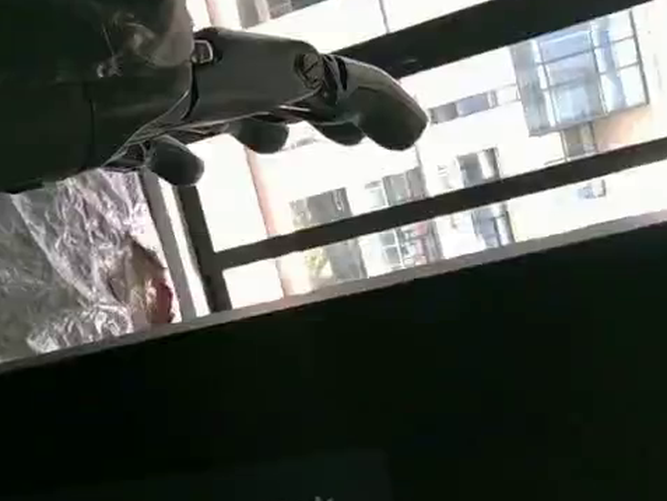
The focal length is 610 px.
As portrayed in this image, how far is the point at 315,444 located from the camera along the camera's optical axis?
200mm

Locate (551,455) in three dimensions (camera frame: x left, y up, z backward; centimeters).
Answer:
(-6.5, -6.2, -18.8)

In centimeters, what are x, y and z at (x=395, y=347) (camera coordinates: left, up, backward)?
(-1.9, -3.1, -19.3)

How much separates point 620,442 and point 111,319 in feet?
1.264

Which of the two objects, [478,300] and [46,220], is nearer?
[478,300]

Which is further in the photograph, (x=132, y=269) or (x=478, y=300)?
(x=132, y=269)

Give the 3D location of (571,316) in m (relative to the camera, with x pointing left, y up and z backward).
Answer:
(-0.069, -0.020, -0.185)

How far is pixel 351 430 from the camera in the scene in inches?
7.76

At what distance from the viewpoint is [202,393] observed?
206 mm

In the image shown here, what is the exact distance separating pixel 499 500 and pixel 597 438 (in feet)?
0.114

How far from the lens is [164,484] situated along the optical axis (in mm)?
211

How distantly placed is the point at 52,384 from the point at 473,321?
15.3 centimetres

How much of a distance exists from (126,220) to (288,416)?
390mm

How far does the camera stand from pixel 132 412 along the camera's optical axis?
21.1 cm

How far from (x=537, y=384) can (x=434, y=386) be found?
3.0 centimetres

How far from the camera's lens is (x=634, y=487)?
0.608 feet

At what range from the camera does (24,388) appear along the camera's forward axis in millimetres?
219

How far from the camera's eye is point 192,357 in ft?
0.675

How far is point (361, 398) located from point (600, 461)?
7.2 cm

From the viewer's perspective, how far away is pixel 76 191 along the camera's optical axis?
0.485 metres
